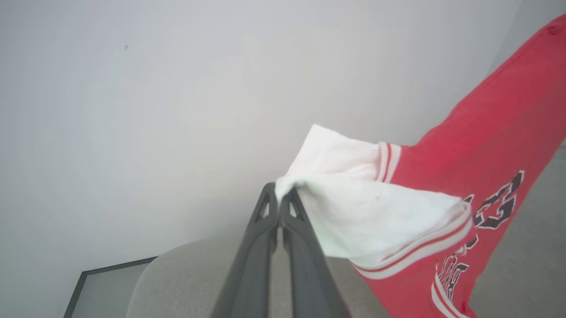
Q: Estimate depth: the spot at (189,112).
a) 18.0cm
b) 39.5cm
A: b)
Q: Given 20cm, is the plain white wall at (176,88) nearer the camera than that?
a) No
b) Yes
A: a)
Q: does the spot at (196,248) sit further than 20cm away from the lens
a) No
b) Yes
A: b)
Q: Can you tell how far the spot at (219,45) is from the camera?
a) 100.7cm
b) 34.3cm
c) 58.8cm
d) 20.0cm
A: b)
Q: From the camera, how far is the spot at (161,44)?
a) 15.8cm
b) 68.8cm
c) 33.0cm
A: c)
